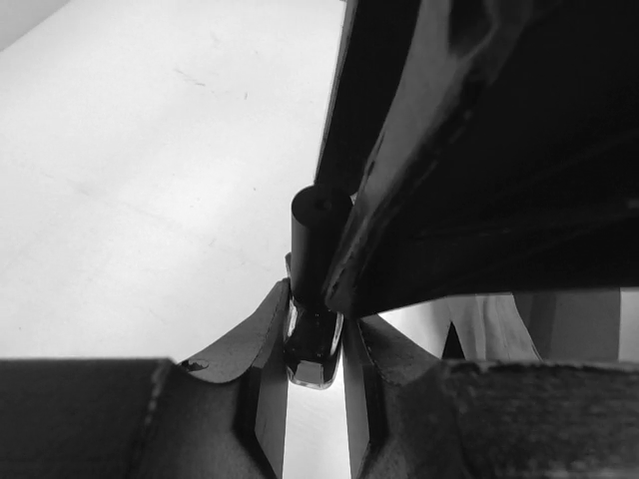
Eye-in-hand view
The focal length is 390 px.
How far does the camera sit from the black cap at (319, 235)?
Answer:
About 9.1 cm
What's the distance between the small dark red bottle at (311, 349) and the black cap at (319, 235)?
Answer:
About 4.2 cm
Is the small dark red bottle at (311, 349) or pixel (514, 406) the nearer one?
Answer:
Pixel (514, 406)
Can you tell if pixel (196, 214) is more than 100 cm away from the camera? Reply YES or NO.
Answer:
NO
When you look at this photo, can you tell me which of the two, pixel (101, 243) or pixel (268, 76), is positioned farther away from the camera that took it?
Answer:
Pixel (268, 76)
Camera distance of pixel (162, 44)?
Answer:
About 58.0 cm
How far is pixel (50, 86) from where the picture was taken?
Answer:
About 52.7 cm
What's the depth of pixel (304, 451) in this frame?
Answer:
About 33.7 cm
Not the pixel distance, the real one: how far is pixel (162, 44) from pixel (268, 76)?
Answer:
About 17.3 cm
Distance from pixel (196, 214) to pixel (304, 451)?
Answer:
About 27.1 cm
